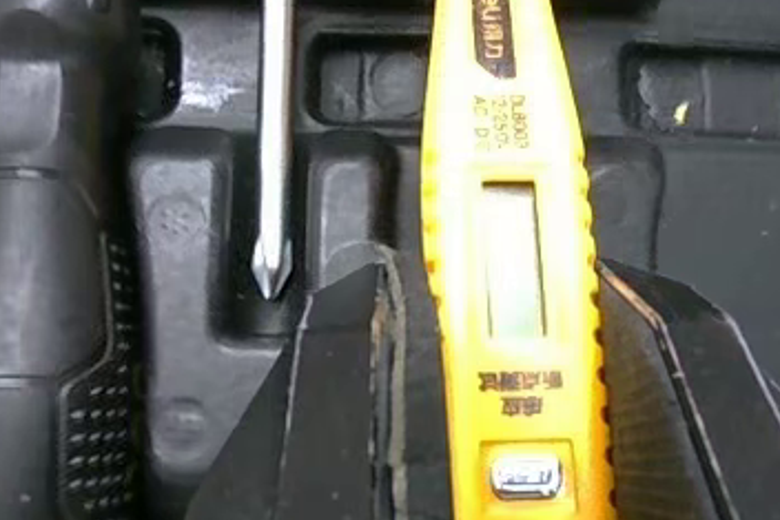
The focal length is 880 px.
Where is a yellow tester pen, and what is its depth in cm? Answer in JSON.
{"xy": [512, 299], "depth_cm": 8.9}
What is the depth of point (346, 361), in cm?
7.2
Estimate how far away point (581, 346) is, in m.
0.09
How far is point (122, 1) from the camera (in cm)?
11.4
